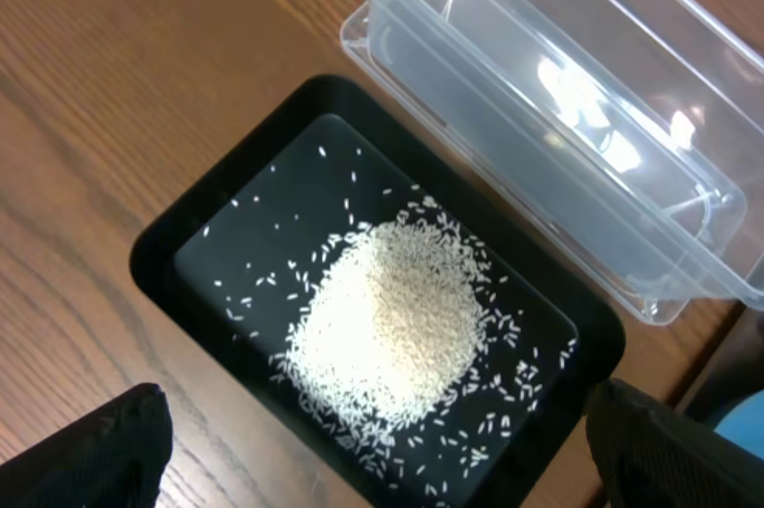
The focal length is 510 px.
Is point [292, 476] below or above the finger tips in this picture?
Below.
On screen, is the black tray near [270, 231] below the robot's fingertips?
No.
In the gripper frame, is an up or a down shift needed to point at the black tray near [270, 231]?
Down.
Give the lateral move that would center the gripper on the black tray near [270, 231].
7.2 cm to the left.
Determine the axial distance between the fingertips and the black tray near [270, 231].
~23.8 cm.
